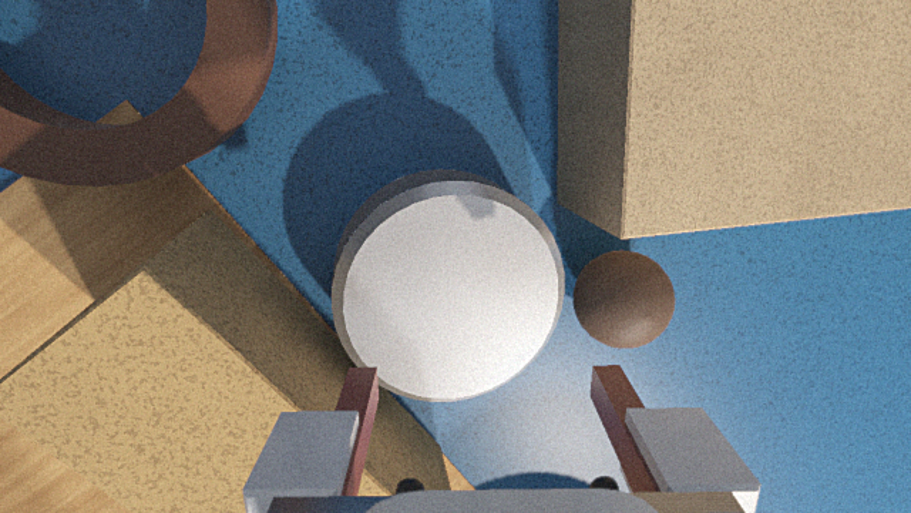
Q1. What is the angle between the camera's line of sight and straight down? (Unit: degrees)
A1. 20°

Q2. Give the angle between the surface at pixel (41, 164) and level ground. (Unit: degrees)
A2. 0°

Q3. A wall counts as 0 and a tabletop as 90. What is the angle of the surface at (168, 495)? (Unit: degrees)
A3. 90°

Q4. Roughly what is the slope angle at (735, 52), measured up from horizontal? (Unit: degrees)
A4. 0°

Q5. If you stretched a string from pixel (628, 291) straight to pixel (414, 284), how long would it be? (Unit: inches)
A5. 3in

